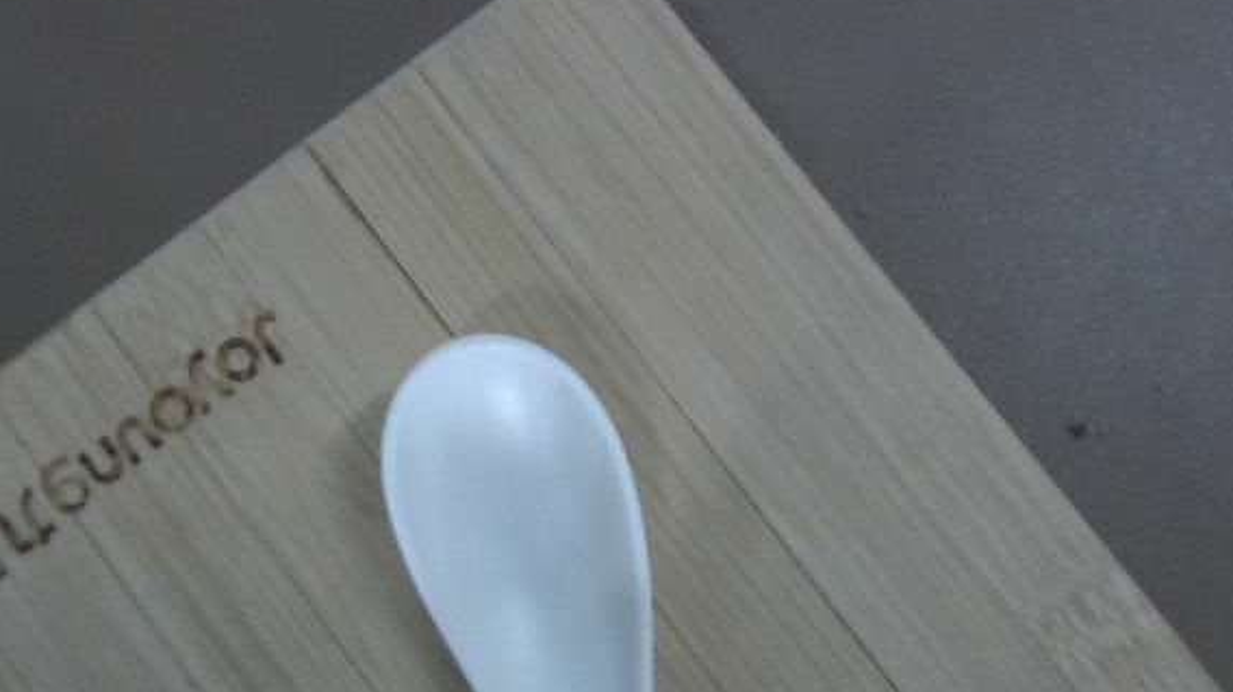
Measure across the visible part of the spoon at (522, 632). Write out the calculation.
Real size ≈ 3.1 cm
Edges: (451, 653), (652, 596)
Size in pixels = √((652 - 451)² + (653 - 596)²) = 209 px
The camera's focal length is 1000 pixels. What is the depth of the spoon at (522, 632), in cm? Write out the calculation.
Depth = focal length · real size / size in pixels = 1000 · 3.1 / 209 = 14.8 cm
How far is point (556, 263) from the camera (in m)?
0.168
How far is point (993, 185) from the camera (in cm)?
18.3
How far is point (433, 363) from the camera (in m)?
0.146
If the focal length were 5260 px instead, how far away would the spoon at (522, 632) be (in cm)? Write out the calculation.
Depth = focal length · real size / size in pixels = 5260 · 3.1 / 209 = 78.0 cm
